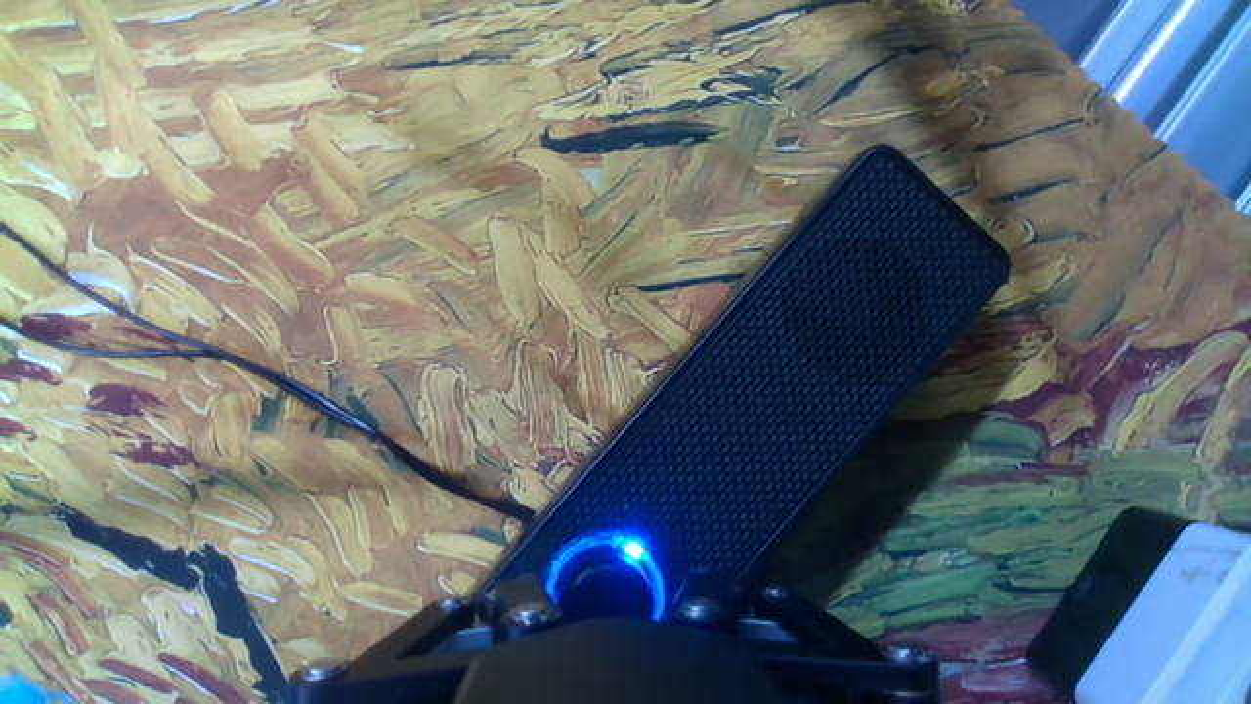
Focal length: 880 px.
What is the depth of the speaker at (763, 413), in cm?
26.2
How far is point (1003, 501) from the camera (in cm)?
31.7
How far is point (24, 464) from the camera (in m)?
0.314
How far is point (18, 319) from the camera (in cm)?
31.7
